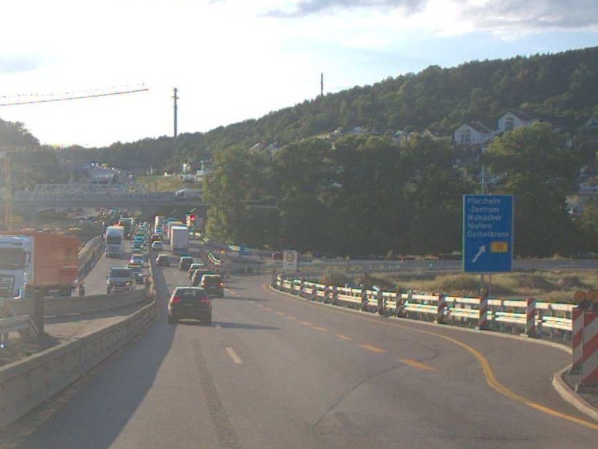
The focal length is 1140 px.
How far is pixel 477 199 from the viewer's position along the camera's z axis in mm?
46817

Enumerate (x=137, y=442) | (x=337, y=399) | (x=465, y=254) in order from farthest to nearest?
(x=465, y=254), (x=337, y=399), (x=137, y=442)

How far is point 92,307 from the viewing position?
182 feet

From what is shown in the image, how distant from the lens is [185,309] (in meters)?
43.7

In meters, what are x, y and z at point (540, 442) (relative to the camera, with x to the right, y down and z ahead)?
(2.56, 2.22, 12.37)

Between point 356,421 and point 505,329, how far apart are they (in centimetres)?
2999

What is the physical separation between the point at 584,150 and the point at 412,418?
5745mm

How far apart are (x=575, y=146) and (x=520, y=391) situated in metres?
3.90

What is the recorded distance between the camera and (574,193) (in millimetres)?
18066

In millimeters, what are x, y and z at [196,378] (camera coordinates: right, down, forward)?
(-1731, 2485, 19129)

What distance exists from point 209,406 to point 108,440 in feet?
11.9

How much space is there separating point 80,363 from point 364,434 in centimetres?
695

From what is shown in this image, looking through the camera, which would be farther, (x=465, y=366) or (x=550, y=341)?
(x=550, y=341)

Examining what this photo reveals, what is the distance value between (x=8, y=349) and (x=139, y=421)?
14491mm

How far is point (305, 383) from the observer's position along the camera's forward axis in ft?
62.0

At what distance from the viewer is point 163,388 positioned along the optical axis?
17220 mm

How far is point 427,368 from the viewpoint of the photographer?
23.4 metres

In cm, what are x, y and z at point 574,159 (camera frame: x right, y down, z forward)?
(418, -93, 1797)

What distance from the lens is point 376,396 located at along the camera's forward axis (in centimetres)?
1702

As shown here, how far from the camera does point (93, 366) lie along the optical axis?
777 inches

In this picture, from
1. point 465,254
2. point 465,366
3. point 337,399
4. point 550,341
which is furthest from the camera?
point 465,254

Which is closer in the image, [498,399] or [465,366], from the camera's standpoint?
[498,399]

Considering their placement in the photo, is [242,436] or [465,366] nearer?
[242,436]
